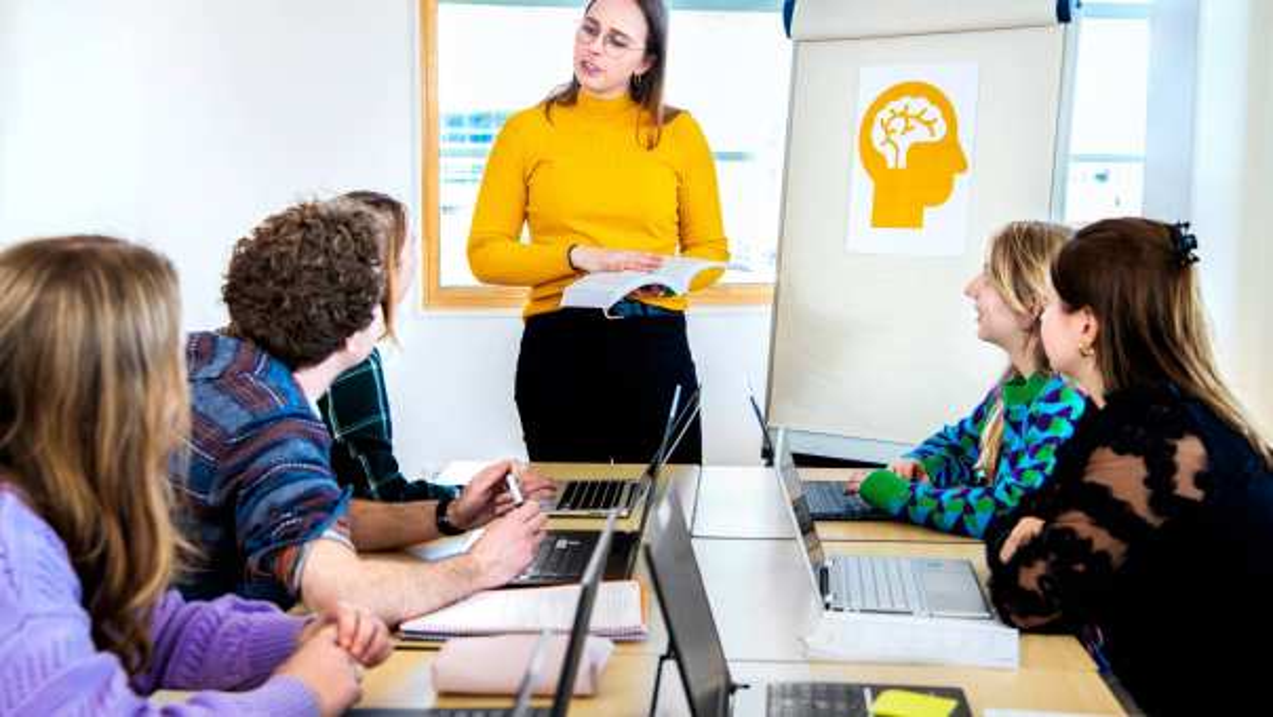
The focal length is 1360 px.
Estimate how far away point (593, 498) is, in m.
1.927
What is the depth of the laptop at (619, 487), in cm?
233.4
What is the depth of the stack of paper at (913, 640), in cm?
157.7
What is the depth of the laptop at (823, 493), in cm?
232.8
